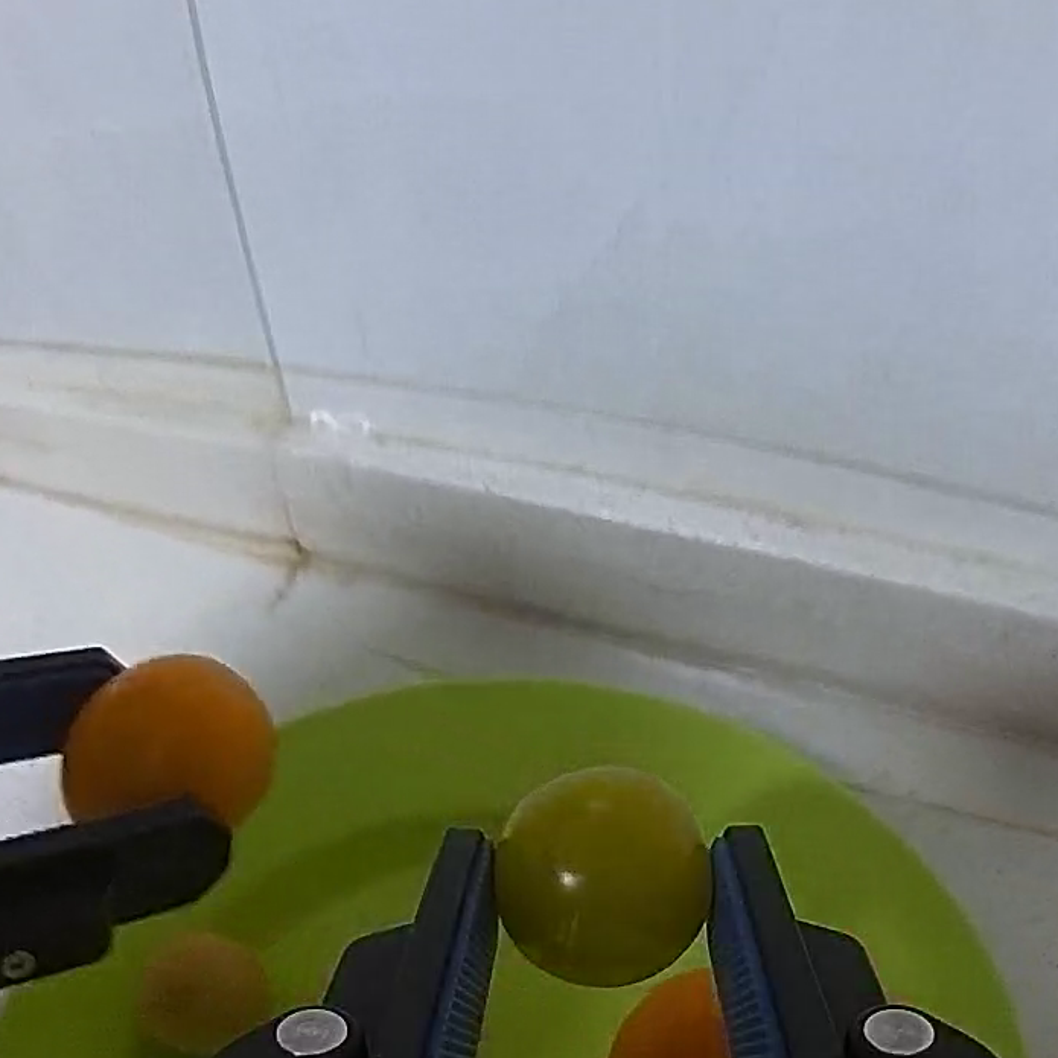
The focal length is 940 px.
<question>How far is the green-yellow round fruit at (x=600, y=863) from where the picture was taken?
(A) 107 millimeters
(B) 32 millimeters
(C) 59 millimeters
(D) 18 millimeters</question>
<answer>A</answer>
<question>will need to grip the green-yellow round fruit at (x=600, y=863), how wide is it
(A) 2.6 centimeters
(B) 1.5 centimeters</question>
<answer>A</answer>
